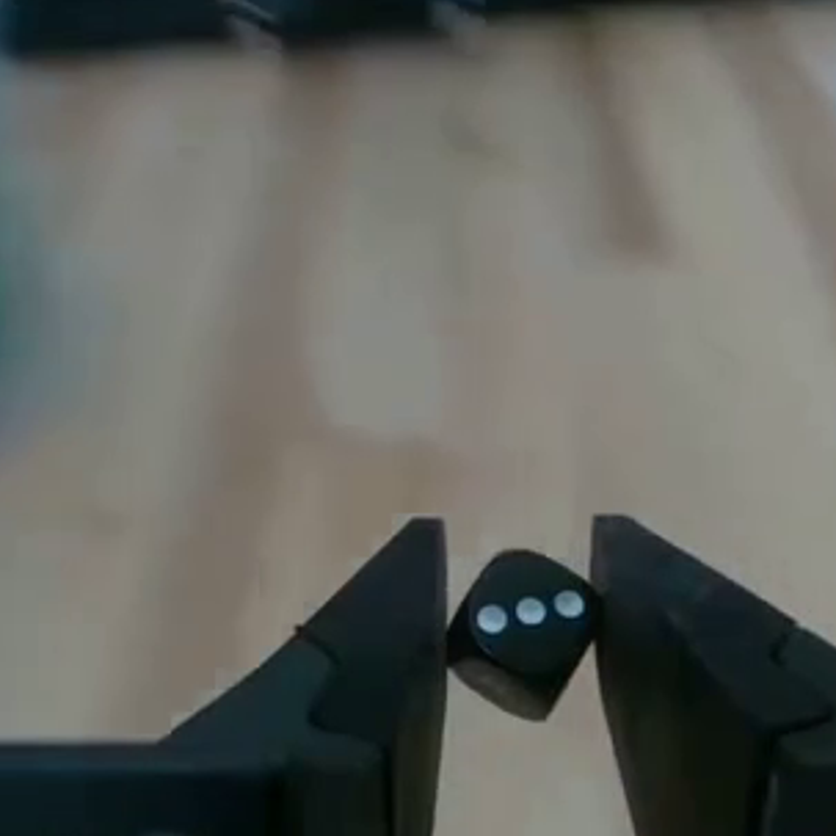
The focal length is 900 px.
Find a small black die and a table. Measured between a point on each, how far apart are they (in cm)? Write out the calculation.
Small black die: pixel (522, 635), depth ≈ 9.9 cm
Table: pixel (768, 310), depth ≈ 29.8 cm
Gap across the image ≈ 11.5 cm
Depth gap = 29.8 - 9.9 = 19.9 cm
Total distance = √(gap across the image² + depth gap²) = √(11.5² + 19.9²) = 23.0 cm
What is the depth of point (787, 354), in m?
0.283
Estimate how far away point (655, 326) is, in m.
0.298
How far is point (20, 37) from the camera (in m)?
0.492
